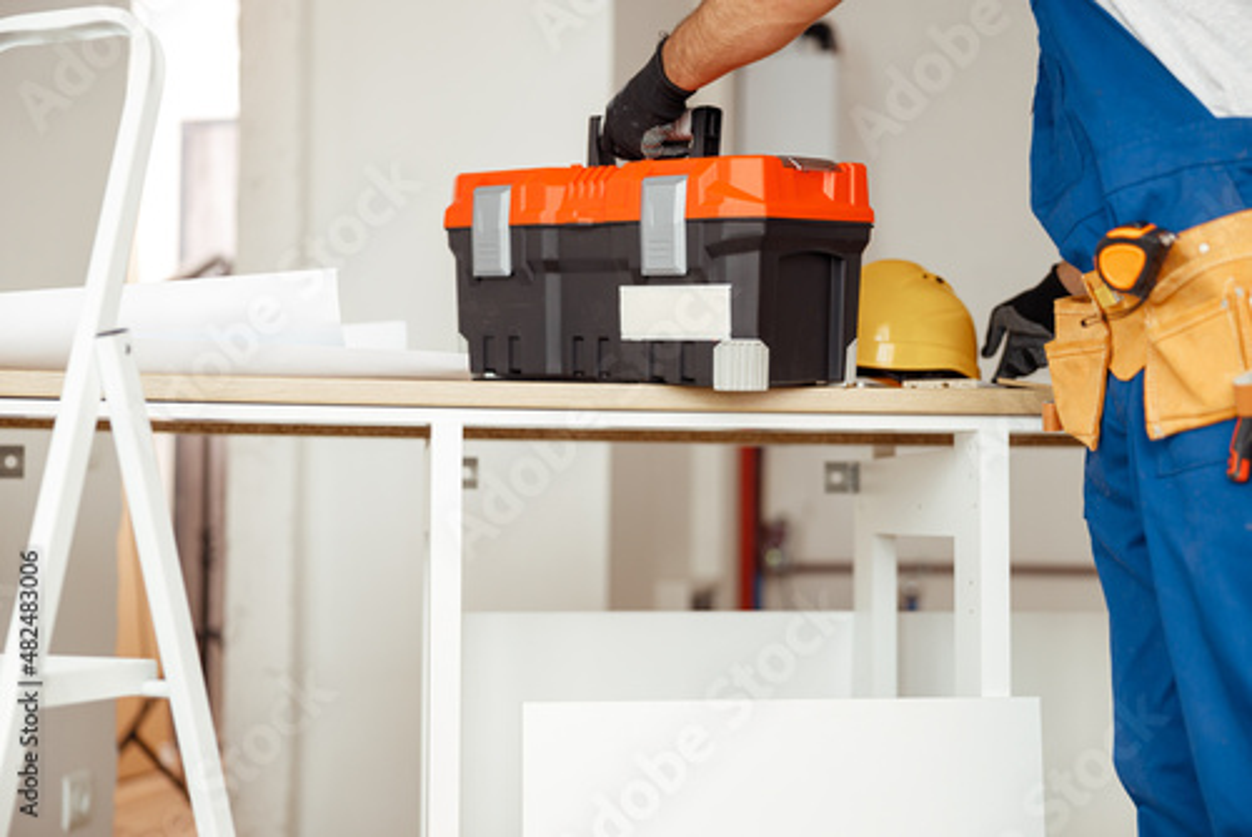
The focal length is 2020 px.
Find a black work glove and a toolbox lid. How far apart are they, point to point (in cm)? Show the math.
Black work glove: at (644, 116), depth ≈ 227.8 cm
Toolbox lid: at (704, 191), depth ≈ 211.5 cm
Gap in the image plane ≈ 12.0 cm
Depth gap = 227.8 - 211.5 = 16.3 cm
Total distance = sqrt(gap in the image plane^2 + depth gap^2) = sqrt(12.0^2 + 16.3^2) = 20.2 cm
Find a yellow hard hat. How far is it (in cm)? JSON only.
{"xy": [915, 322], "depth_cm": 243.9}
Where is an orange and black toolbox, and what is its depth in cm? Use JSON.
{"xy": [662, 269], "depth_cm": 214.5}
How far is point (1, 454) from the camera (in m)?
3.129
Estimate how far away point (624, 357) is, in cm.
218.1
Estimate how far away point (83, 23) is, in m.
1.933
